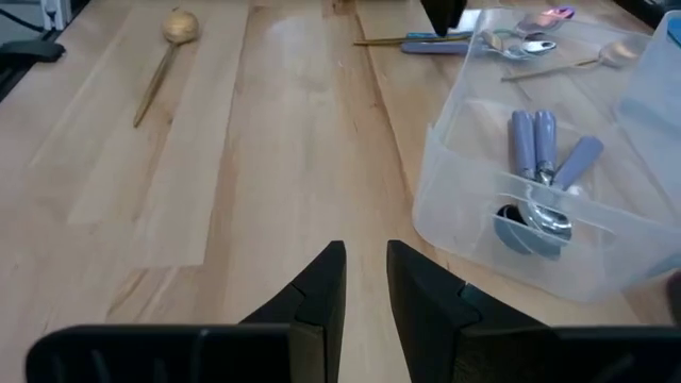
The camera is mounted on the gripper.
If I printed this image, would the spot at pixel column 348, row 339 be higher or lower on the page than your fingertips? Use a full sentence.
The spot at pixel column 348, row 339 is lower in the image.

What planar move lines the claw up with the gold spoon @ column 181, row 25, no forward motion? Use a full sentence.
Pointing the fingers straight at the gold spoon @ column 181, row 25 calls for a shift of 179 mm left and 95 mm up.

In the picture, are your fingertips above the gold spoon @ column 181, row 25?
No.

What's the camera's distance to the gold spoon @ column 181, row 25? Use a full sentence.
The distance between the camera and the gold spoon @ column 181, row 25 comes out to 367 mm.

